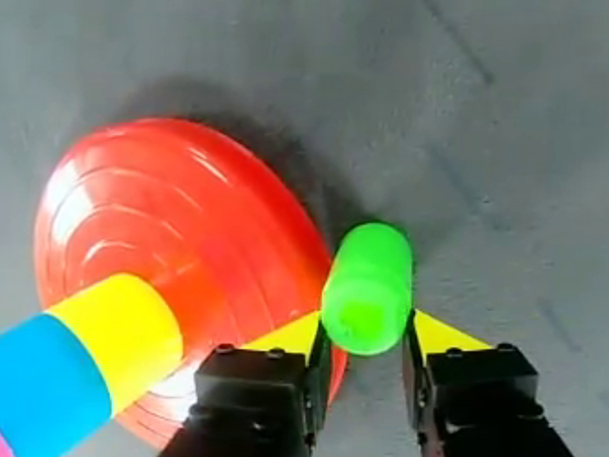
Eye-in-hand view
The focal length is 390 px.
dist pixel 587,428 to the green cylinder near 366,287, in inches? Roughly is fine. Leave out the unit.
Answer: 6
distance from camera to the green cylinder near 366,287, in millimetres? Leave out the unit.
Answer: 89
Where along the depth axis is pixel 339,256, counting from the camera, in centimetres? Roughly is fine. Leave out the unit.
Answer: 12
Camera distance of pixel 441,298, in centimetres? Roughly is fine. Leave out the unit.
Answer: 14
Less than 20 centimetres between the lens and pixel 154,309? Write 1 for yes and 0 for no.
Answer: 1
